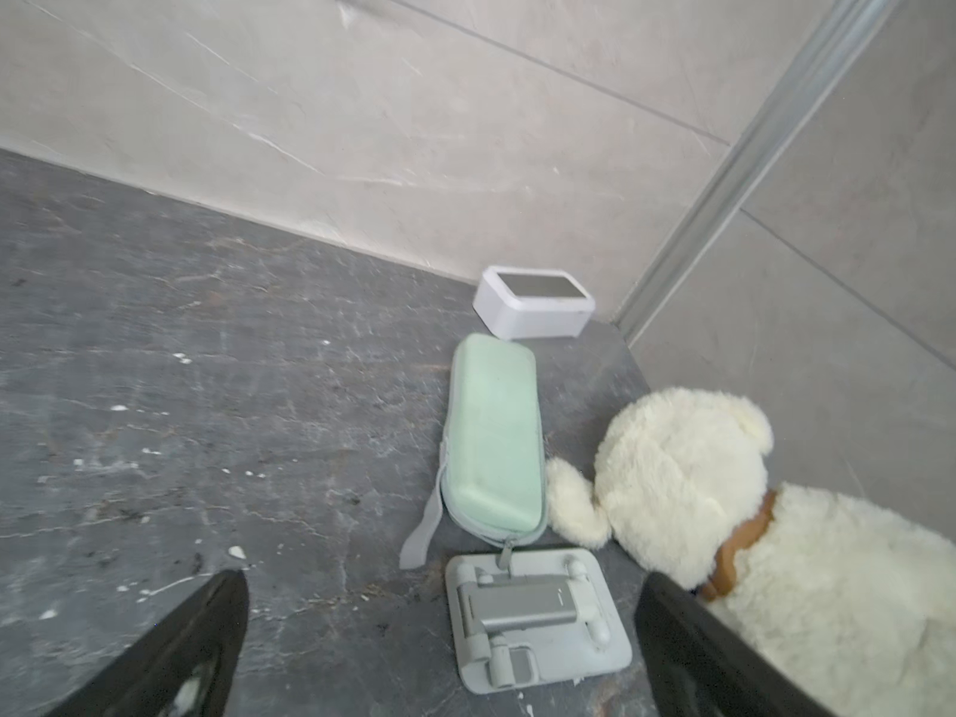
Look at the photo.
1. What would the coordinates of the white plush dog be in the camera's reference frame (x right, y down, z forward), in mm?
(170, 83, 250)
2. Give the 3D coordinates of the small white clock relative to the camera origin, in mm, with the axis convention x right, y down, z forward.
(92, -54, 428)
